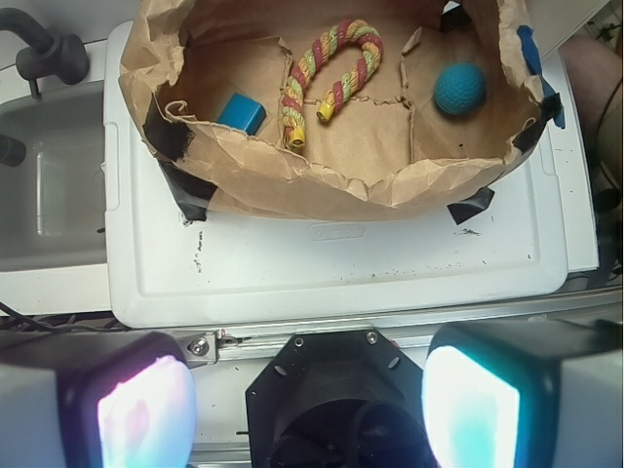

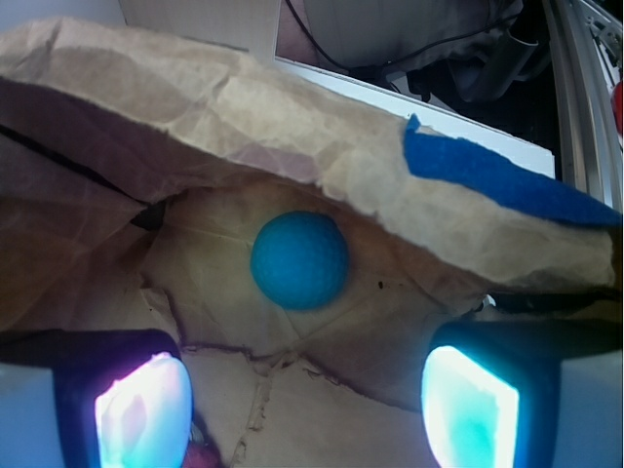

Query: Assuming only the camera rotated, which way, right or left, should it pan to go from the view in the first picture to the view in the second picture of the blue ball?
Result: Right.
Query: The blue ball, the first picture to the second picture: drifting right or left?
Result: Left.
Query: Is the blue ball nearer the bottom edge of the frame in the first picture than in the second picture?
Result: No.
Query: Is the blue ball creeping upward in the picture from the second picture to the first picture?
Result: Yes.
